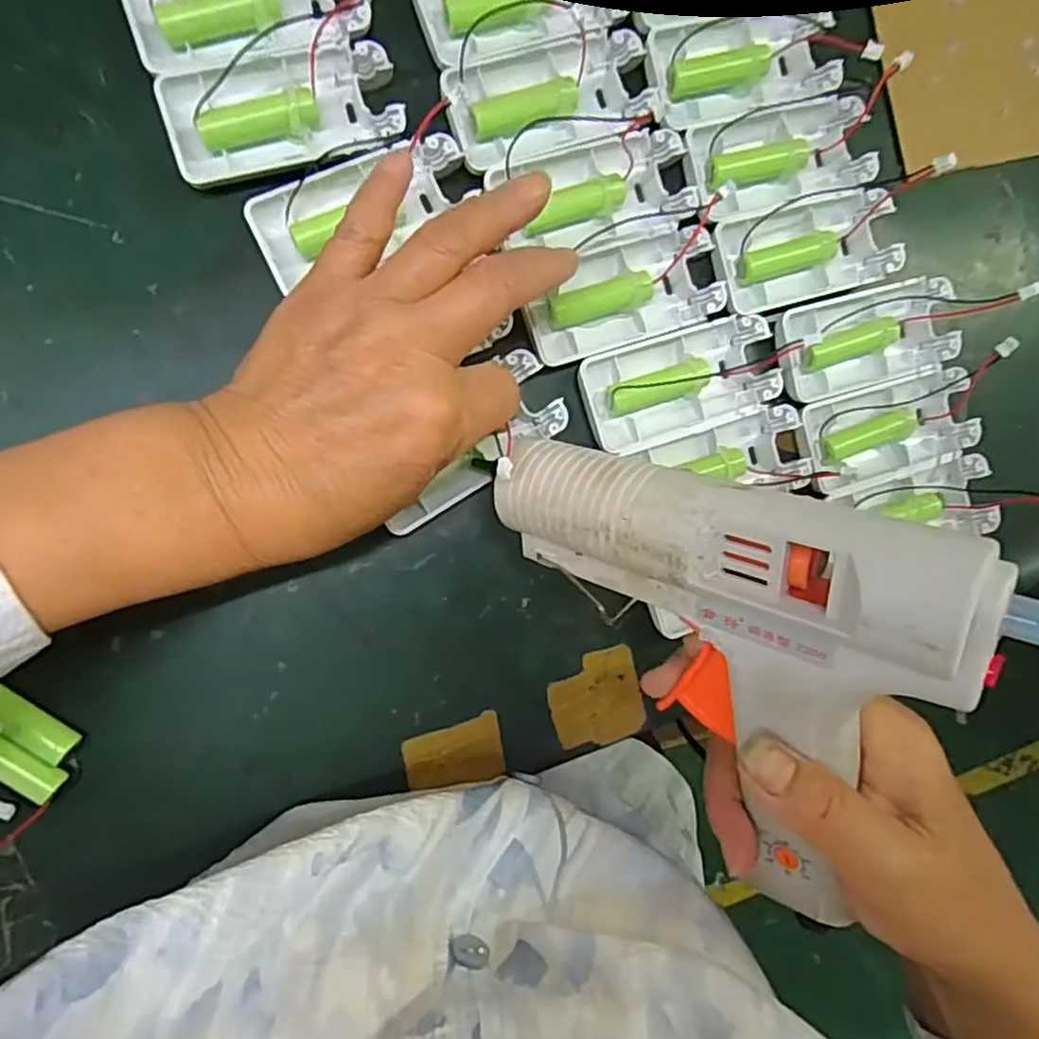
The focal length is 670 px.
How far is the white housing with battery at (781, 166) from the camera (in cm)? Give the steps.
Opposite edges: (685, 163), (860, 115)
Physical span ~ 8.7 cm
Span in the image = sqrt((860 - 685)**2 + (163 - 115)**2) = 181 px
Distance from the camera = focal length * physical span / span in the image = 670 * 8.7 / 181 = 32.2 cm
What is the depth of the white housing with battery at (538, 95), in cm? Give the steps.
Opposite edges: (447, 110), (642, 55)
Physical span ~ 9.2 cm
Span in the image = sqrt((642 - 447)**2 + (110 - 55)**2) = 203 px
Distance from the camera = focal length * physical span / span in the image = 670 * 9.2 / 203 = 30.4 cm
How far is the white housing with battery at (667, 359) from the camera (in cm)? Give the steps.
Opposite edges: (580, 394), (770, 337)
Physical span ~ 9.4 cm
Span in the image = sqrt((770 - 580)**2 + (394 - 337)**2) = 198 px
Distance from the camera = focal length * physical span / span in the image = 670 * 9.4 / 198 = 31.8 cm
